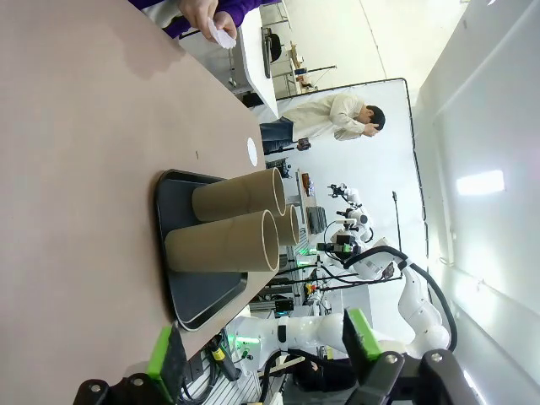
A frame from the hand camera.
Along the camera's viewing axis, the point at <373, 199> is 3498 mm out.
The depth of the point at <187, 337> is 441 mm.
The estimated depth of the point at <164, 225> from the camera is 444 mm.
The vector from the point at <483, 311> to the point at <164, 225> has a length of 3203 mm.
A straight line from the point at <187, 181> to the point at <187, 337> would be 269 mm long.
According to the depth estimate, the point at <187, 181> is 537 mm from the camera.
